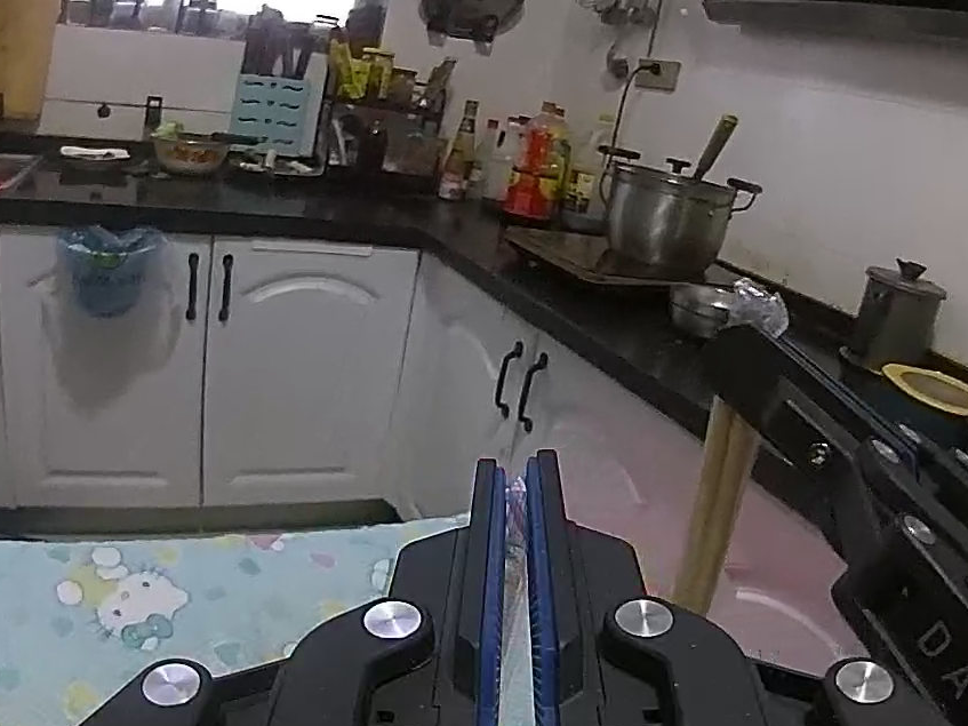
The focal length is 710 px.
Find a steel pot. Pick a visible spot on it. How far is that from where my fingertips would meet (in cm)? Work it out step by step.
Where the fingertips would meet: at (502, 501), depth ≈ 13.1 cm
Steel pot: at (666, 220), depth ≈ 114.3 cm
Ahead = object depth - fingertip depth = 114.3 - 13.1 = 101.2 cm
Right of the fingertips ≈ 27.1 cm
Down from the fingertips ≈ -19.7 cm
Straight-line distance = sqrt(ahead^2 + right^2 + down^2) = sqrt(101.2^2 + 27.1^2 + (-19.7)^2) = 106.6 cm
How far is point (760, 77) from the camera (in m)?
1.35
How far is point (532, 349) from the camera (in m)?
1.05
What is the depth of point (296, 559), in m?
0.60
